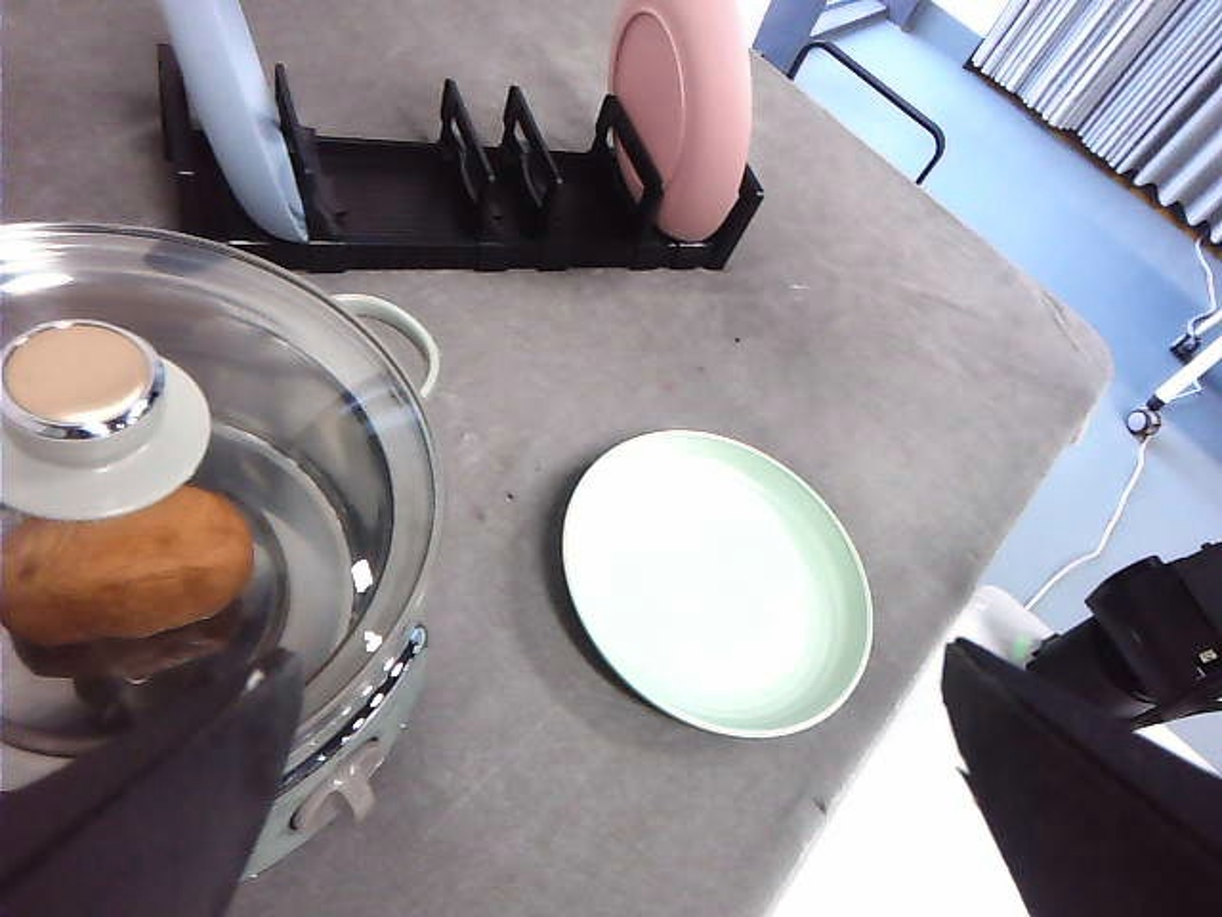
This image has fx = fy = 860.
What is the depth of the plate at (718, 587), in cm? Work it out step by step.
Physical size ≈ 20.7 cm
Edges: (595, 462), (840, 706)
Apparent size = √((840 − 595)² + (706 − 462)²) = 346 px
Distance = focal length × physical size ÷ apparent size = 860 × 20.7 ÷ 346 = 51.5 cm
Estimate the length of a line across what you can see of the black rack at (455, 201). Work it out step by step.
Physical size ≈ 11.3 cm
Edges: (444, 266), (463, 101)
Apparent size = √((463 − 444)² + (266 − 101)²) = 166 px
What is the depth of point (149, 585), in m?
0.336
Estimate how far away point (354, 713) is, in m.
0.307
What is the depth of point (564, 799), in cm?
43.7
